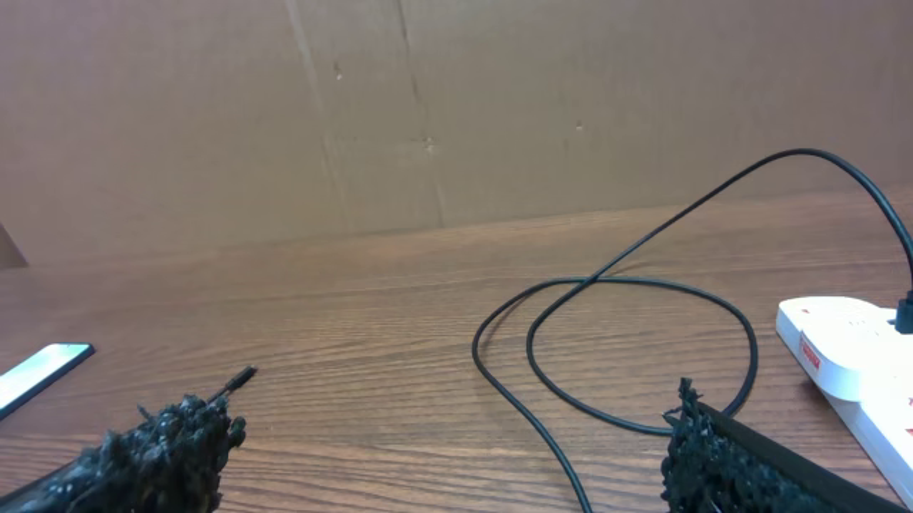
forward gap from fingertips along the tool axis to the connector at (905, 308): 15 centimetres.
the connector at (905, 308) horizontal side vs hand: Right.
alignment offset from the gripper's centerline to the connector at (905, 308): Right by 25 centimetres, down by 6 centimetres.
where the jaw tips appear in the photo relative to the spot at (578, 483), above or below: Above.
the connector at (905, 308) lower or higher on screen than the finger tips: Higher.
